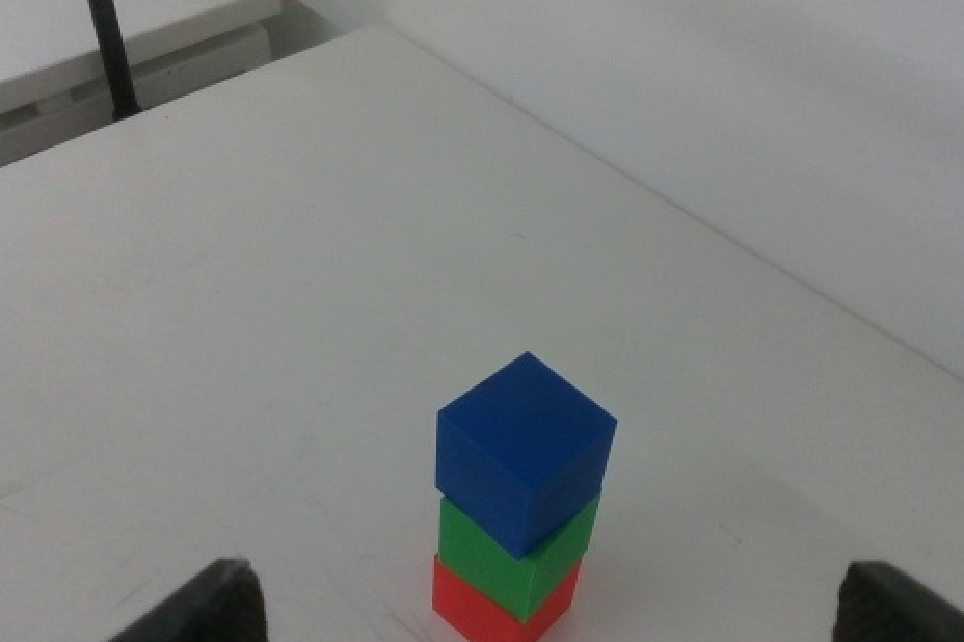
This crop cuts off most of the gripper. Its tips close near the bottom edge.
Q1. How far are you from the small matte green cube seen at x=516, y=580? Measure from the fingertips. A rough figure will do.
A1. 27 cm

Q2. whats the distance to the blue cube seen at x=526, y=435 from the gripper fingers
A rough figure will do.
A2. 23 cm

